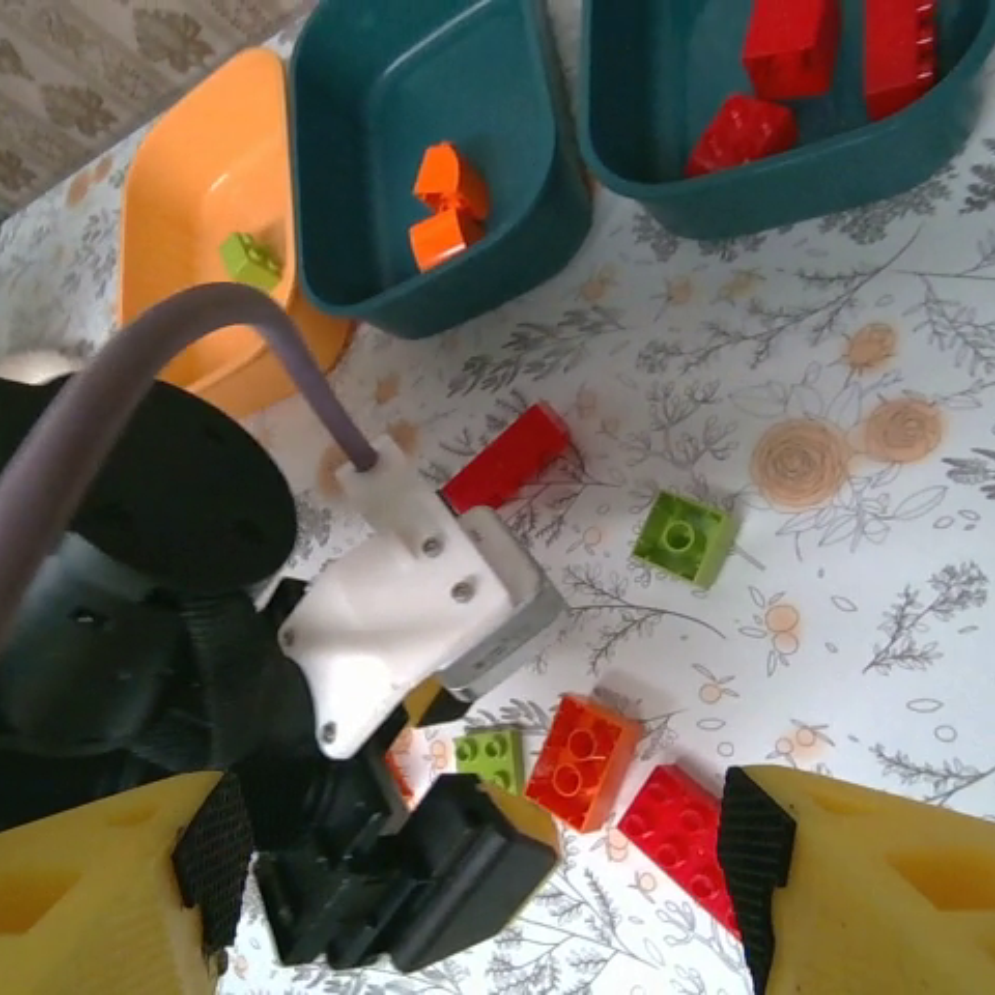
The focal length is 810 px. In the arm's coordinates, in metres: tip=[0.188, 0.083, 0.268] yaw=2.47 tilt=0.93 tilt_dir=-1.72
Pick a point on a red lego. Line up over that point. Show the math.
Red lego: pixel (751, 129)
Spot straight below the gripper: (869, 775)
Offset right in the image ≈ 0.001 m
Offset up in the image ≈ 0.275 m
Image right, in the arm's axes = (cos(yaw), sin(yaw)) = (cos(2.47), sin(2.47)) = (-0.783, 0.622)
Image up, in the arm's axes = (-sin(yaw), cos(yaw)) = (-0.622, -0.783)
Move = offset right · image right + offset up · image up = 0.001 · (-0.783, 0.622) + 0.275 · (-0.622, -0.783) = (-0.172, -0.215) m
Target = tip + move = (0.188, 0.083) + (-0.172, -0.215) = (0.016, -0.132) m
Length of the move = √((-0.172)² + (-0.215)²) = 0.275 m
Already lined up (within 0.02 m)? 0.275 ≥ 0.02, so no
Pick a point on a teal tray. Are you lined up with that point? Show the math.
Teal tray: pixel (664, 67)
Spot straight below the gripper: (869, 775)
Offset right in the image ≈ -0.039 m
Offset up in the image ≈ 0.350 m
Image right, in the arm's axes = (cos(yaw), sin(yaw)) = (cos(2.47), sin(2.47)) = (-0.783, 0.622)
Image up, in the arm's axes = (-sin(yaw), cos(yaw)) = (-0.622, -0.783)
Move = offset right · image right + offset up · image up = -0.039 · (-0.783, 0.622) + 0.350 · (-0.622, -0.783) = (-0.187, -0.298) m
Target = tip + move = (0.188, 0.083) + (-0.187, -0.298) = (0.001, -0.215) m
Length of the move = √((-0.187)² + (-0.298)²) = 0.352 m
Lined up (within 0.02 m)? 0.352 ≥ 0.02, so no
